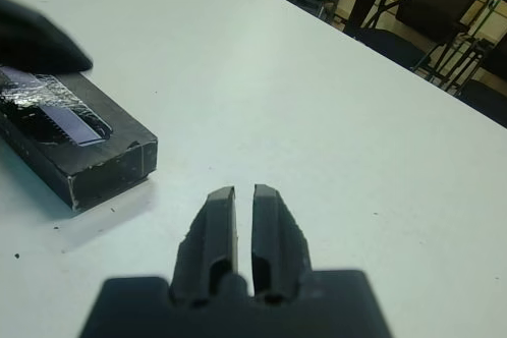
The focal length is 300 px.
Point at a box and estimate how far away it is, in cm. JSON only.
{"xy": [83, 145], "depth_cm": 15.8}
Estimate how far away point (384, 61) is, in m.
0.521
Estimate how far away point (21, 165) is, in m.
0.170
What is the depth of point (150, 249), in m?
0.160
